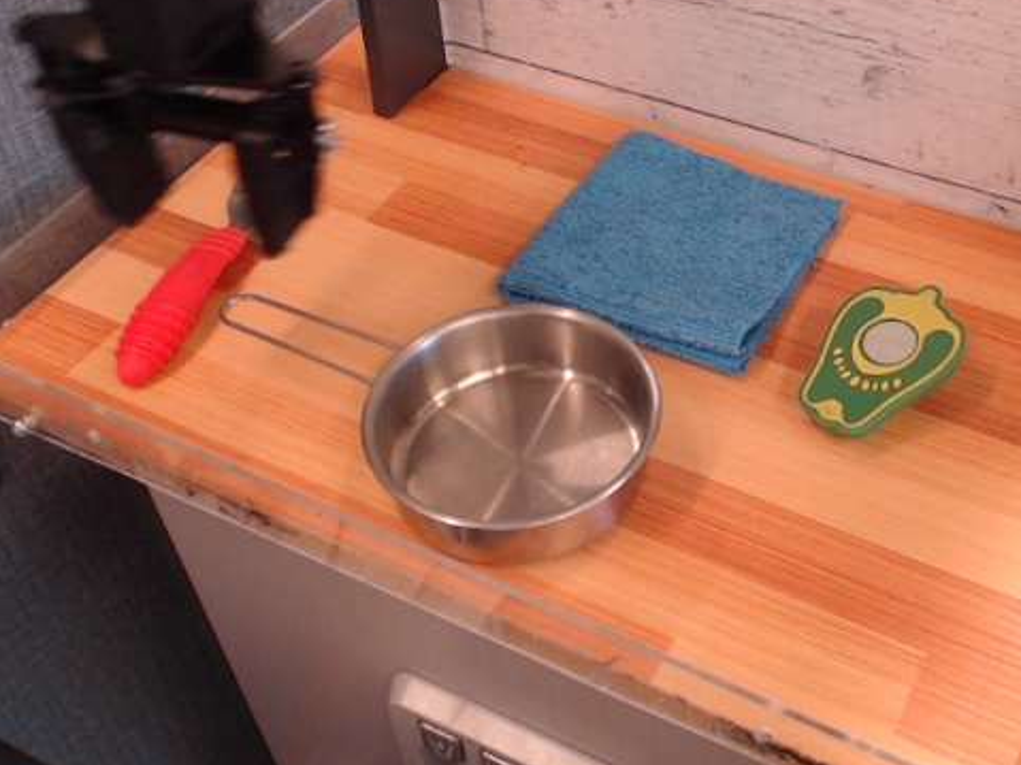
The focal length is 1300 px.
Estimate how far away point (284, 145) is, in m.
0.389
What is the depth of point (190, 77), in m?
0.377
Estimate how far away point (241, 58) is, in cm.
38.3
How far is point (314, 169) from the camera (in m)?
0.415
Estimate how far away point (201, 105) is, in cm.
39.7
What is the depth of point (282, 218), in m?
0.403
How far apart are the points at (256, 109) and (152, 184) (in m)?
0.078
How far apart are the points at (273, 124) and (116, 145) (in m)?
0.070
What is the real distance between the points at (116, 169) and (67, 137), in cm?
1.9
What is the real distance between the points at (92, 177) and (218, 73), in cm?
7.1
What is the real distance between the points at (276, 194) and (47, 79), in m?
0.081
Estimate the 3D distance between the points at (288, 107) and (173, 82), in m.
0.033
